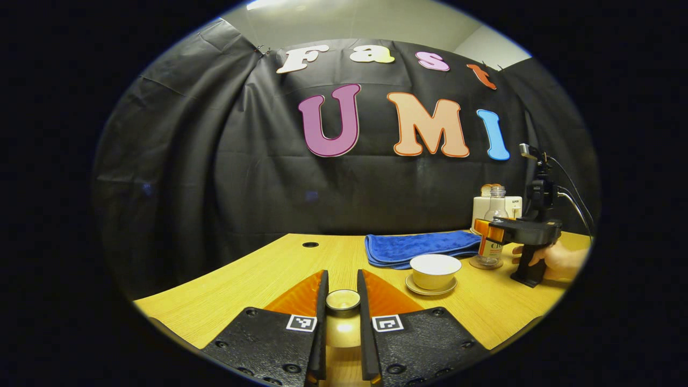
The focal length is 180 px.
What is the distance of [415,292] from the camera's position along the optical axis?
0.220m

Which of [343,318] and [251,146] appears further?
[251,146]

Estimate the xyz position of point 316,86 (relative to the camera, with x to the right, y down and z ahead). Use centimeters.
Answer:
(-11.8, -56.0, 60.4)

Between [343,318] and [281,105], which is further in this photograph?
[281,105]

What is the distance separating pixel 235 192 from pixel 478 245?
2.589ft

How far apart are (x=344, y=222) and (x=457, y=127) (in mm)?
644

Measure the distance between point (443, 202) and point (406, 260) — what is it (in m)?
0.389

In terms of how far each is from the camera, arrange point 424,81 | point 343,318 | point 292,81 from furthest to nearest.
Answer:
point 292,81 > point 424,81 > point 343,318

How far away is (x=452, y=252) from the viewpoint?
31.0 cm

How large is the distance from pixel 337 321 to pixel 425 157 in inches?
24.99

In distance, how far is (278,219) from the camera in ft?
2.143

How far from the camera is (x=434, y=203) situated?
1.934 feet

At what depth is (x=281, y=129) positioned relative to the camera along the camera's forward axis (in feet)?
2.062

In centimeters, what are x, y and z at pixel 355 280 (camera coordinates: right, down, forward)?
(2.2, 17.4, 28.4)

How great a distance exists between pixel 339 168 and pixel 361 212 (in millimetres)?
201

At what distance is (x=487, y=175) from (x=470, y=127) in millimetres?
247

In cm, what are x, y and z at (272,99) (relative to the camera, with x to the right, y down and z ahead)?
(-32.6, -51.3, 61.6)

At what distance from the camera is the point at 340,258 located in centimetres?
41.3

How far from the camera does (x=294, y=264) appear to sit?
361mm

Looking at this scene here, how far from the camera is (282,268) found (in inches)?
13.04

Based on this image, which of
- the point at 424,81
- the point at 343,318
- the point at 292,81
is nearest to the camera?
the point at 343,318

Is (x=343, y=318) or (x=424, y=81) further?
(x=424, y=81)

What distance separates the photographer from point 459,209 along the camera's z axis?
0.575m
